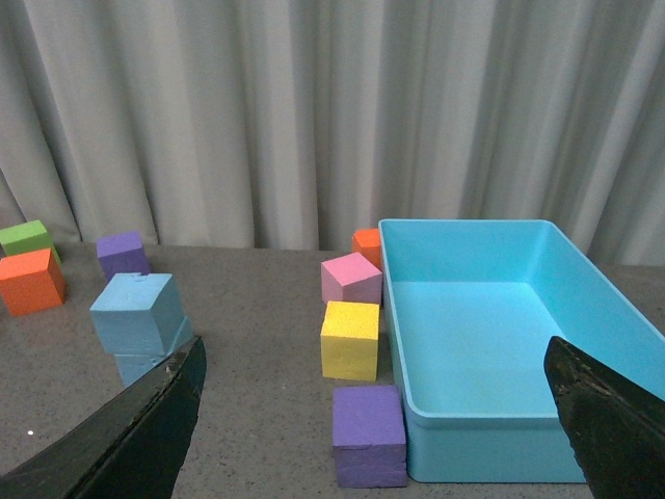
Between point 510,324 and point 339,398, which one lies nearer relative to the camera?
point 339,398

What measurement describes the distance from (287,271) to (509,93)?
0.437 metres

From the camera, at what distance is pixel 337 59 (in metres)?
0.604

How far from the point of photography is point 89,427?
0.226ft

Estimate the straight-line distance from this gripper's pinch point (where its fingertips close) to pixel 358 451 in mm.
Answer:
267

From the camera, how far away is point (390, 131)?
2.098 ft

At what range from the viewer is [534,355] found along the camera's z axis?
48.7 cm

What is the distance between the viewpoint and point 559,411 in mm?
94

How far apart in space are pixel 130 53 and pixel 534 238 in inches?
25.09

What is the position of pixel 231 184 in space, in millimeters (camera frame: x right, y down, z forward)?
(-163, -112, 661)

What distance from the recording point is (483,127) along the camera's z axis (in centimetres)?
62.2

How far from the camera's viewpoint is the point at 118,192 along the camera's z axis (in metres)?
0.670

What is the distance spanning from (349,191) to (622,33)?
1.440 ft

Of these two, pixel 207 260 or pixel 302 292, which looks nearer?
pixel 302 292

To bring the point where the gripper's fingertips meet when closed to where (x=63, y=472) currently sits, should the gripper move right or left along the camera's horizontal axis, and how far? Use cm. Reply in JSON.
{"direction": "left", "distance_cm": 4.7}

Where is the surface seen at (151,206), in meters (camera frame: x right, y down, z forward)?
(-0.314, -0.083, 0.712)

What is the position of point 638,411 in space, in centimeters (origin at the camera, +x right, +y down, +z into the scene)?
(5.4, 2.8, 7.3)

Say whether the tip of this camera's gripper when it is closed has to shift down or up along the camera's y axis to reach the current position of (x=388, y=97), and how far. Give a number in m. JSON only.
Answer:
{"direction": "up", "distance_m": 0.251}

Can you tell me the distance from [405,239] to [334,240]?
0.616 feet

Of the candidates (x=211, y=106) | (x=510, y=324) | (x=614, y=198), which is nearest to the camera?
(x=510, y=324)

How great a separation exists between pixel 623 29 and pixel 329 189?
0.470 metres

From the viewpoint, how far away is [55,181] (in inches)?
27.01

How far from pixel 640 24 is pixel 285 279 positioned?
0.591 metres

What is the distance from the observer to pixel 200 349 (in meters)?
0.097

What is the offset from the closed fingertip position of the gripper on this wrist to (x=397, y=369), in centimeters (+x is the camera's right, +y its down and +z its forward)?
(5.1, 8.3, 28.0)

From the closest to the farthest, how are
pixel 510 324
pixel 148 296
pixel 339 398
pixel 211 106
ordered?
pixel 339 398 < pixel 148 296 < pixel 510 324 < pixel 211 106

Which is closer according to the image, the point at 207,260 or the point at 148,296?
the point at 148,296
